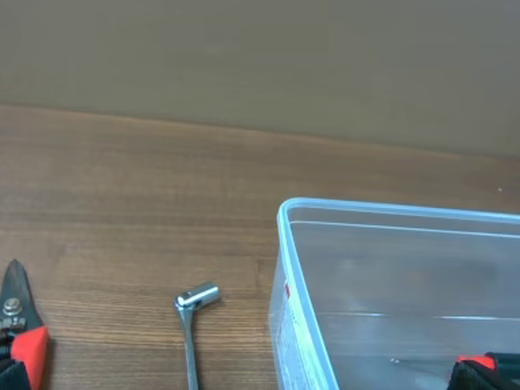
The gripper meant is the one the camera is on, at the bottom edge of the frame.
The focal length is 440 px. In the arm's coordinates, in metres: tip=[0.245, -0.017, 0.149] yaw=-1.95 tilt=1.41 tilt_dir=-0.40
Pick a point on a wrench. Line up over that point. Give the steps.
Wrench: at (204, 294)
Where the gripper would land: below the picture
Gap right in the picture ≈ -0.006 m
Gap up in the picture ≈ 0.180 m
Picture right, in the arm's axes = (cos(yaw), sin(yaw)) = (cos(-1.95), sin(-1.95)) = (-0.370, -0.929)
Picture up, in the arm's axes = (-sin(yaw), cos(yaw)) = (0.929, -0.370)
Move = gap right * picture right + gap up * picture up = -0.006 * (-0.370, -0.929) + 0.180 * (0.929, -0.370) = (0.169, -0.061) m
New position = tip + move = (0.245, -0.017) + (0.169, -0.061) = (0.414, -0.078) m
Distance to move = sqrt(0.169^2 + (-0.061)^2) = 0.180 m
Lined up already (within 0.02 m)? 0.180 >= 0.02, so no
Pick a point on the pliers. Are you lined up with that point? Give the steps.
Pliers: at (11, 337)
Where the gripper would land: below the picture
Gap right in the picture ≈ -0.121 m
Gap up in the picture ≈ 0.124 m
Picture right, in the arm's axes = (cos(yaw), sin(yaw)) = (cos(-1.95), sin(-1.95)) = (-0.370, -0.929)
Picture up, in the arm's axes = (-sin(yaw), cos(yaw)) = (0.929, -0.370)
Move = gap right * picture right + gap up * picture up = -0.121 * (-0.370, -0.929) + 0.124 * (0.929, -0.370) = (0.160, 0.067) m
New position = tip + move = (0.245, -0.017) + (0.160, 0.067) = (0.405, 0.050) m
Distance to move = sqrt(0.160^2 + 0.067^2) = 0.173 m
Lined up (within 0.02 m)? 0.173 >= 0.02, so no
